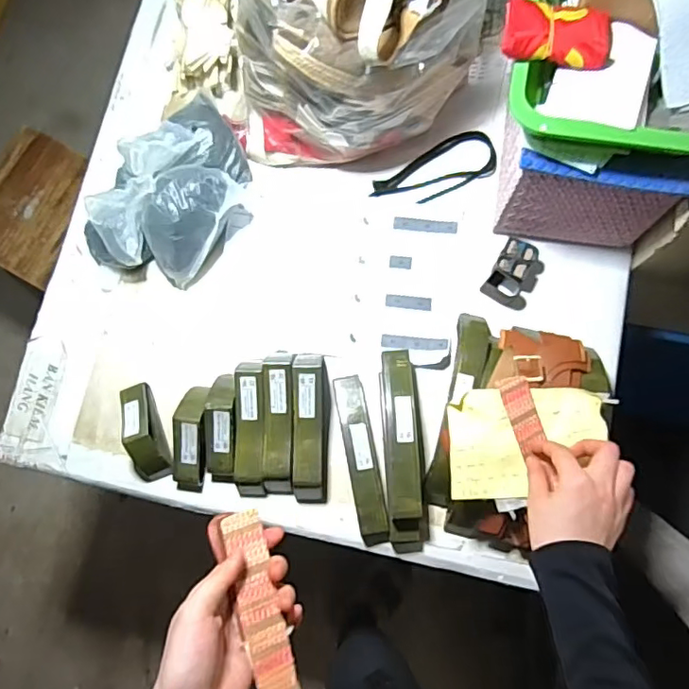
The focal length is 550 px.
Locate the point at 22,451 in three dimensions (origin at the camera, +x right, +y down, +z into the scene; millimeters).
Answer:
(-384, 127, 635)

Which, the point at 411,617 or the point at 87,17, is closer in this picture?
the point at 411,617

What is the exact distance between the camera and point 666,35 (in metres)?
0.497

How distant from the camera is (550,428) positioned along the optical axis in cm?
56.3

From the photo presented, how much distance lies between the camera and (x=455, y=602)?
1.336m

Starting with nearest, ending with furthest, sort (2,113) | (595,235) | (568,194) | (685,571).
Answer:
(568,194) → (595,235) → (685,571) → (2,113)

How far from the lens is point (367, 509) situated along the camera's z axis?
602 mm

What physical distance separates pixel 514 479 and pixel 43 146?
3.254ft

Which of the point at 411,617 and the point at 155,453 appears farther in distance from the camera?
the point at 411,617

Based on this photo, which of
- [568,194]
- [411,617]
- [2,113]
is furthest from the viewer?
[2,113]

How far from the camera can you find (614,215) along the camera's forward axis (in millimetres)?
622

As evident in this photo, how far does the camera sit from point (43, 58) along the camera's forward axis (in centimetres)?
151.4

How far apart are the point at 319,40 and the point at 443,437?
412 millimetres

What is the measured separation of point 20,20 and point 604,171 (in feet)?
5.472

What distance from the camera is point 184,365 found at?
67.2cm

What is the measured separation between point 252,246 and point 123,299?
17.5 cm

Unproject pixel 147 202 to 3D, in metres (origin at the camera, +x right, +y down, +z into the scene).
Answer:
(-0.223, -0.160, 0.624)

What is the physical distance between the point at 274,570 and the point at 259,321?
35.1 cm

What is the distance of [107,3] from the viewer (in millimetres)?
1586

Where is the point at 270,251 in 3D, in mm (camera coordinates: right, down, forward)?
(-93, -115, 695)

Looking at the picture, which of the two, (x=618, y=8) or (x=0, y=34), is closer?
(x=618, y=8)

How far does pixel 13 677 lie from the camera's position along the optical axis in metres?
1.224

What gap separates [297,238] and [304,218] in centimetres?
2.7
